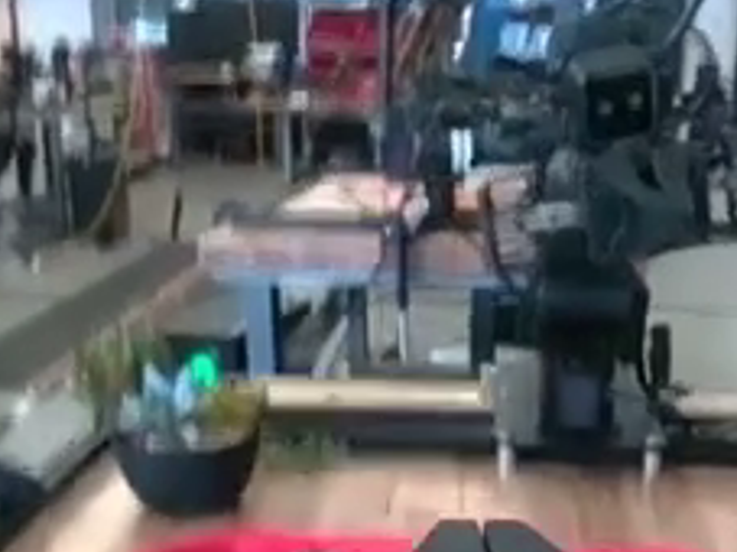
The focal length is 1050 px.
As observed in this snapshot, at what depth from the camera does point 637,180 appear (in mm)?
597

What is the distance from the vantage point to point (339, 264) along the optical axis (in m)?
1.839

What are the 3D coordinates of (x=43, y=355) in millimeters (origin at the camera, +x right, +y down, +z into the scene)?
(-1339, 335, 4365)

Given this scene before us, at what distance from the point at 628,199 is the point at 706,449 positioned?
0.272 m

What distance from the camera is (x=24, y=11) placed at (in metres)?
5.334

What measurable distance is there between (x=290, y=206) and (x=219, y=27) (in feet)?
10.715

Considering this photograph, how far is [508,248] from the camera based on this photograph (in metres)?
0.627

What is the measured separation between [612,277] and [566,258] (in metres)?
0.036

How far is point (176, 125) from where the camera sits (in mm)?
5374

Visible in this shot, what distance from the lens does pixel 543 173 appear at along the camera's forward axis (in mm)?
658

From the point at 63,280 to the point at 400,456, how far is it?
16.002 feet

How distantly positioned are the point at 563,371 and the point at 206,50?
4.758 m

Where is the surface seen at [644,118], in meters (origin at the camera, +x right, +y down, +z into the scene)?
(0.164, -0.092, 0.632)

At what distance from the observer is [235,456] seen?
27.24 inches

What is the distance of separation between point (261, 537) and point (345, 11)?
189.30 inches

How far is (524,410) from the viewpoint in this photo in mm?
801

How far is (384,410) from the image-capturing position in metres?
0.861

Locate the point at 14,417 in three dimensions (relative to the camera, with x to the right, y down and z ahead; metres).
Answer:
(-1.222, 0.492, 3.630)
